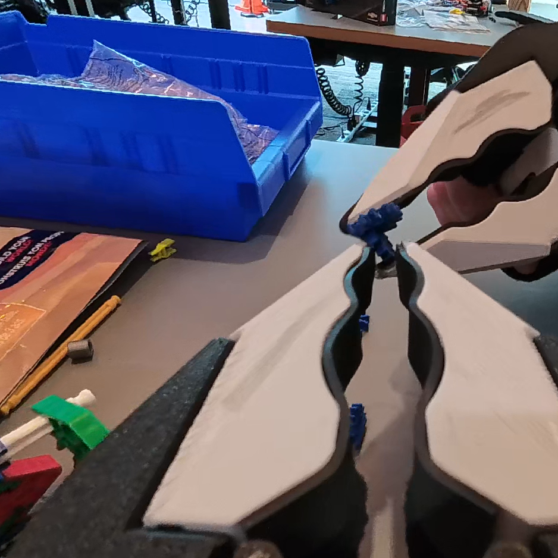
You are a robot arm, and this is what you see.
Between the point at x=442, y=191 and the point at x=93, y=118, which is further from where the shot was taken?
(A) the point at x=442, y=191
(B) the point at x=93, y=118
B
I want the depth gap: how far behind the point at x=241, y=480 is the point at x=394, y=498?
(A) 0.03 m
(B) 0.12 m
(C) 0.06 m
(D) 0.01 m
B
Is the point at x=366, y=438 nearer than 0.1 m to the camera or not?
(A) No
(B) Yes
A
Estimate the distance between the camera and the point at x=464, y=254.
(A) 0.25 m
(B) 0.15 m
B
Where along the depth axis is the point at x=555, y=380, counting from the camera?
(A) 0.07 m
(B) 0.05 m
A
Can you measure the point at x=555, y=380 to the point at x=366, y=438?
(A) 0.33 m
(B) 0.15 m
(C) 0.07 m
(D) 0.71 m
B
